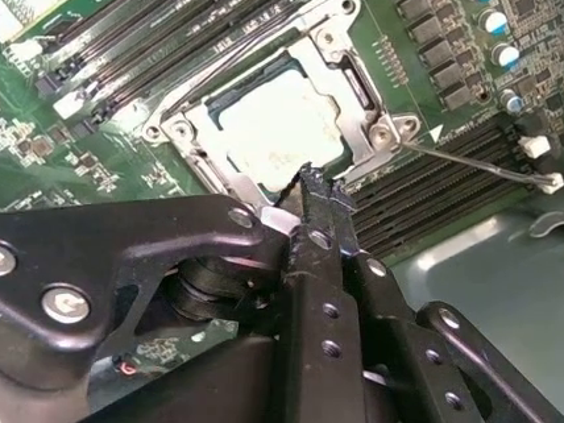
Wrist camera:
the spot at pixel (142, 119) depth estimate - 22.1 cm
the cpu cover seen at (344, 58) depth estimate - 20.8 cm
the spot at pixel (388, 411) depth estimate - 8.3 cm
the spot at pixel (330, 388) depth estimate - 7.2 cm
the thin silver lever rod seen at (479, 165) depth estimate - 22.3 cm
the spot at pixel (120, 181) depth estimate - 23.4 cm
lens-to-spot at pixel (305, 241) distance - 12.0 cm
